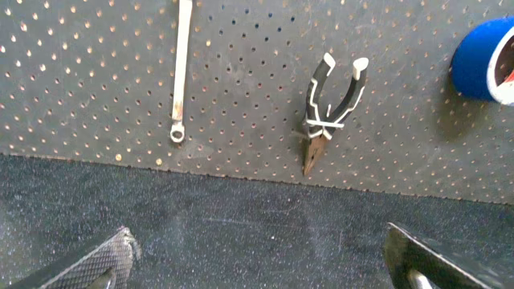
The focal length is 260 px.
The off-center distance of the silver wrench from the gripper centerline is 11.4 centimeters to the left.
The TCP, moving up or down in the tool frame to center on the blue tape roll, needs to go 4.3 centimeters up.
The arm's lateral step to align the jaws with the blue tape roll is 23.9 centimeters to the right.
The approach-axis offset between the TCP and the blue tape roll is 25.1 centimeters.
